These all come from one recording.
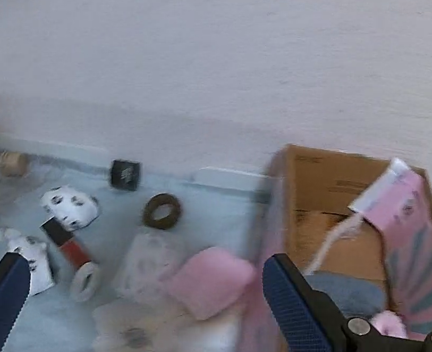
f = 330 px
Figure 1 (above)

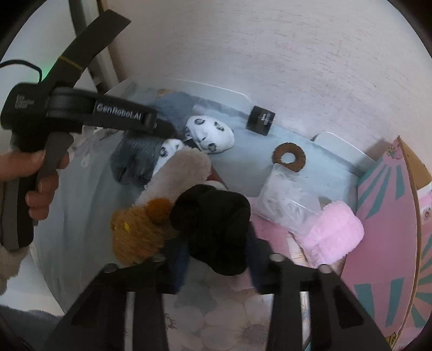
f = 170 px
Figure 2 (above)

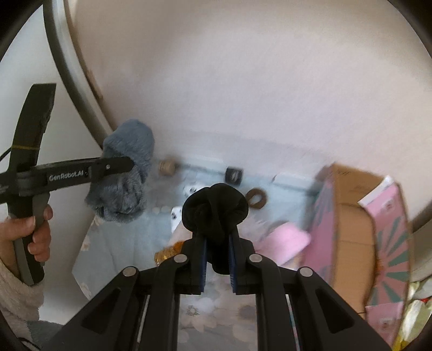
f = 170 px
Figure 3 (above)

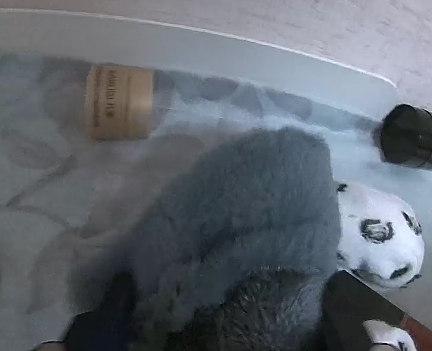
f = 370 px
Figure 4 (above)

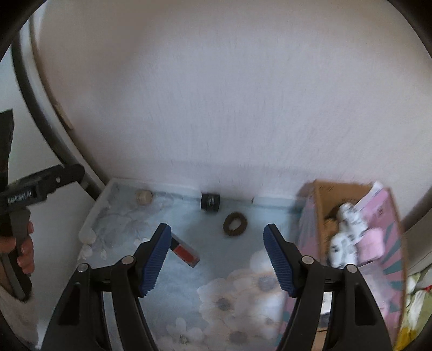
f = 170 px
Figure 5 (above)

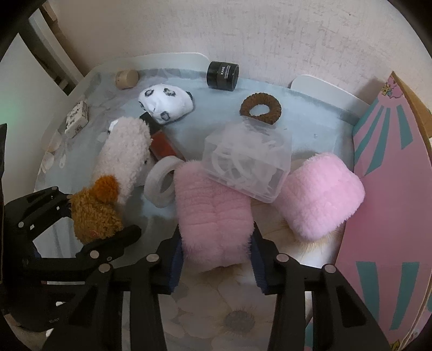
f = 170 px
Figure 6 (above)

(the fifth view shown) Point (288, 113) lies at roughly 16.8 cm from the camera.
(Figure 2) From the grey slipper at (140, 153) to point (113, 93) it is 23.8 cm.
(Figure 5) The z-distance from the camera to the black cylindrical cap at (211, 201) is 29.9 cm.
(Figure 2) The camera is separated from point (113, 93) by 25.2 cm.
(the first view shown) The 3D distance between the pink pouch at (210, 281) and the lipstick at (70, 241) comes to 15.1 cm.
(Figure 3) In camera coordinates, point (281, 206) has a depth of 28.9 cm.
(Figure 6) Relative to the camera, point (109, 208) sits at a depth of 9.5 cm.
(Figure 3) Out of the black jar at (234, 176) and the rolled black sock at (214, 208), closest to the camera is the rolled black sock.
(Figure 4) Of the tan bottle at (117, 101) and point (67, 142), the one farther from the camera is point (67, 142).
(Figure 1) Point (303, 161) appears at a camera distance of 31.5 cm.
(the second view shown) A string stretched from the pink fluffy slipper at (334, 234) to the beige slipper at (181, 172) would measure 13.8 cm.
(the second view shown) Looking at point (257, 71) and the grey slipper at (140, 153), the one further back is point (257, 71).
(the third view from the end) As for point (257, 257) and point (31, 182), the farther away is point (31, 182).
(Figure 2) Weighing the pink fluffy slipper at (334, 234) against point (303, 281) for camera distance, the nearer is point (303, 281).
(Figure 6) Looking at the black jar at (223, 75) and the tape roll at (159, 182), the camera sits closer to the tape roll.
